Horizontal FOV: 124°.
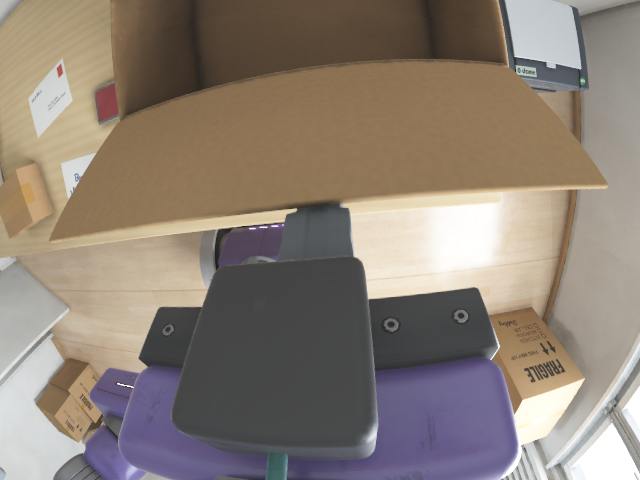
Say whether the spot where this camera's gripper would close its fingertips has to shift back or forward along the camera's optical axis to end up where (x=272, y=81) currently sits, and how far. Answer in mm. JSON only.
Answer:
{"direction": "forward", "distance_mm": 40}

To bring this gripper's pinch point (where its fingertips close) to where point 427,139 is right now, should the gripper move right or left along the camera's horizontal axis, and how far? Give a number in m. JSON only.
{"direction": "right", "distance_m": 0.053}

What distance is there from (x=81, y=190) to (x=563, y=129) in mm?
334

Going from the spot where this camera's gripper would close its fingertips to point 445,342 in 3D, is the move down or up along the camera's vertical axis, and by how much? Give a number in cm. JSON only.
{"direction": "down", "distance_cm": 4.5}

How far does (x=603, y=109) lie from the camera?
31.95 inches

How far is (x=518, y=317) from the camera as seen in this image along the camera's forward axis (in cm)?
144.1

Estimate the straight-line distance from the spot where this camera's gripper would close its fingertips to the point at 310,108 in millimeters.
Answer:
59

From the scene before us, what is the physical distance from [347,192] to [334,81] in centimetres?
10.6

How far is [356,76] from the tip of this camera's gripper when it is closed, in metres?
0.10

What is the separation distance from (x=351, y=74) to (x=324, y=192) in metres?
0.12

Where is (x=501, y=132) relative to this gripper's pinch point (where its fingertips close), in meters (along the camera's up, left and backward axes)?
(0.038, -0.099, 0.022)

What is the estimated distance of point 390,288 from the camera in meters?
1.49

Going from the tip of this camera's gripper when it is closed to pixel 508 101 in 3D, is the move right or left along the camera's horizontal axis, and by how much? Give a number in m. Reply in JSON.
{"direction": "right", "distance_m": 0.122}

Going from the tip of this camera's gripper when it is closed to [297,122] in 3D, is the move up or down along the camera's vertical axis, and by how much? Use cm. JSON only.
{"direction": "up", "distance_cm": 4.6}

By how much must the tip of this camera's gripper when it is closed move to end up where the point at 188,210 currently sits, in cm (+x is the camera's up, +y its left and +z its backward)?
(-0.7, 6.5, 2.4)

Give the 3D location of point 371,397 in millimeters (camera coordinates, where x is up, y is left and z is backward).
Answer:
(-21, -7, -36)

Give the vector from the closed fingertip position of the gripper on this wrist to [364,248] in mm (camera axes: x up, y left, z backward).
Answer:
(-62, -213, -1259)

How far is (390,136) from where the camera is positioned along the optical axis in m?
0.14

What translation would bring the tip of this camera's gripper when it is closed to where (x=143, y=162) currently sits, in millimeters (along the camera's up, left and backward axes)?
(30, 118, -10)

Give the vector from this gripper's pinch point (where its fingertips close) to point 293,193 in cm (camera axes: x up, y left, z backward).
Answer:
(-0.1, 1.3, 2.9)
